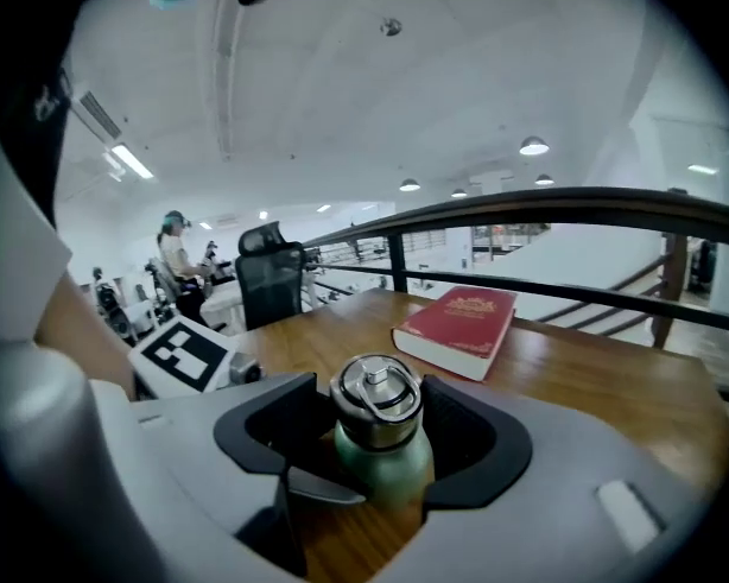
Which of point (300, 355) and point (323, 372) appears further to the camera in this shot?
point (300, 355)

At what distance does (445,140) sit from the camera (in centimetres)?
316.7

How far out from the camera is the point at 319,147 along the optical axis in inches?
127.35

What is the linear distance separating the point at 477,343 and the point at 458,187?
665.6 centimetres

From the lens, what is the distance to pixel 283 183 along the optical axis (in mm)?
3584

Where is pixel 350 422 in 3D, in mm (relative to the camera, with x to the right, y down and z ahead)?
(-7, 63, 76)

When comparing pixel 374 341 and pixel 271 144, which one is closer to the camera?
pixel 374 341

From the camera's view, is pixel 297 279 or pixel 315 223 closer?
pixel 297 279

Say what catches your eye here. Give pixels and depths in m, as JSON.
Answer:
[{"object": "steel lid", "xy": [375, 395], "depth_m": 0.078}]

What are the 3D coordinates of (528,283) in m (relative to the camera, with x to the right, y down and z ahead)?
(0.417, -0.020, 0.358)

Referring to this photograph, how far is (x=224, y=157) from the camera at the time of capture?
2528mm

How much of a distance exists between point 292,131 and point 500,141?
14.768ft

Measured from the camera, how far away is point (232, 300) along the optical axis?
3.557 ft

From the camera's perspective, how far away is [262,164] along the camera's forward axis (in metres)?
3.038

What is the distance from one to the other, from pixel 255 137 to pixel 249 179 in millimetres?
969

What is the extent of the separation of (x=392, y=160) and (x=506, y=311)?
200.98 inches

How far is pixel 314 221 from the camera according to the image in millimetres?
5140

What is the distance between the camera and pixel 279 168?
326.3cm
